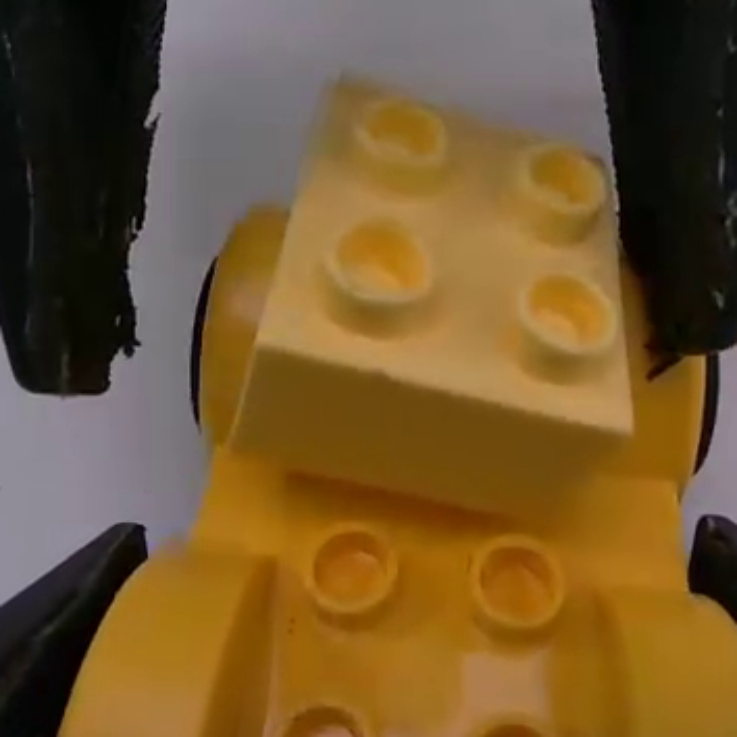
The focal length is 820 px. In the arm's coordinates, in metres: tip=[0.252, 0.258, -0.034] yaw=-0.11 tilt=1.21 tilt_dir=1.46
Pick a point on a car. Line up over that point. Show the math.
Car: at (436, 636)
Spot straight below the gripper: (422, 567)
Error right in the image ≈ 0.001 m
Error up in the image ≈ -0.013 m
Image right, in the arm's axes = (cos(yaw), sin(yaw)) = (cos(-0.11), sin(-0.11)) = (0.994, -0.110)
Image up, in the arm's axes = (-sin(yaw), cos(yaw)) = (0.110, 0.994)
Move = error right × image right + error up × image up = 0.001 × (0.994, -0.110) + (-0.013) × (0.110, 0.994) = (0.000, -0.013) m
Target = tip + move = (0.252, 0.258) + (0.000, -0.013) = (0.252, 0.245) m
Length of the move = √(0.000² + (-0.013)²) = 0.013 m
Lined up before moving (within 0.02 m)? 0.013 < 0.02, so yes
